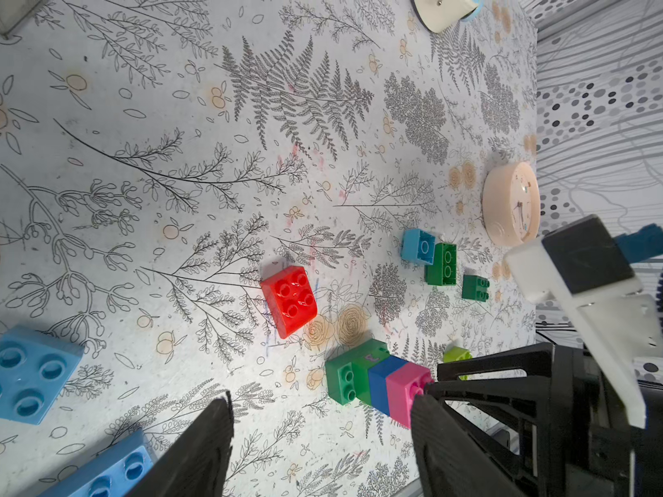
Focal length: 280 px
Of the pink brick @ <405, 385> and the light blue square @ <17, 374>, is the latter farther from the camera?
no

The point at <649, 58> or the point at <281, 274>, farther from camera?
the point at <649, 58>

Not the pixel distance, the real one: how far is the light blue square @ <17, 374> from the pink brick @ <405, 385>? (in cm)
~21.8 cm

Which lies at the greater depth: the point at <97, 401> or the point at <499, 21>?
the point at <499, 21>

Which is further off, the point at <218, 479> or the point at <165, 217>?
the point at <165, 217>

